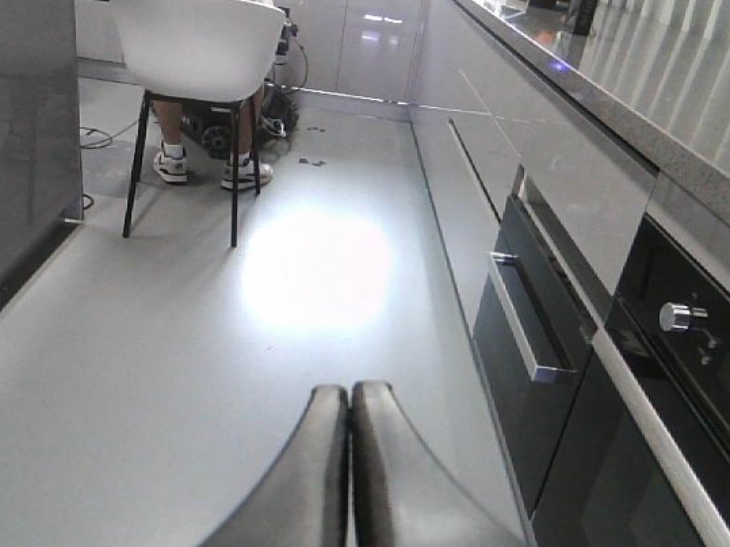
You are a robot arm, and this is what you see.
[request] How much more distant than pixel (309,451) is pixel (522,512)? Roughly is fine. Tell me briefly.
[reply] Relative to pixel (309,451), pixel (522,512) is further back by 4 feet.
[request] How much more distant than pixel (6,393) is pixel (31,146)? Roughly is fine. Tell me briefly.
[reply] Relative to pixel (6,393), pixel (31,146) is further back by 1 foot.
[request] How much more distant than pixel (489,394) is pixel (415,169)? Roughly is fine. Tell me briefly.
[reply] Relative to pixel (489,394), pixel (415,169) is further back by 5 feet.
[request] Could you estimate how far pixel (639,340) is from the camera? Roughly is fine. Tell me briefly.
[reply] Seen from the camera, pixel (639,340) lies at a depth of 3 feet.
[request] What is the distance between pixel (522,512) and pixel (415,169), measured point to point? Roughly is fine. Tell me briefly.
[reply] The 3D distance between pixel (522,512) and pixel (415,169) comes to 7 feet.
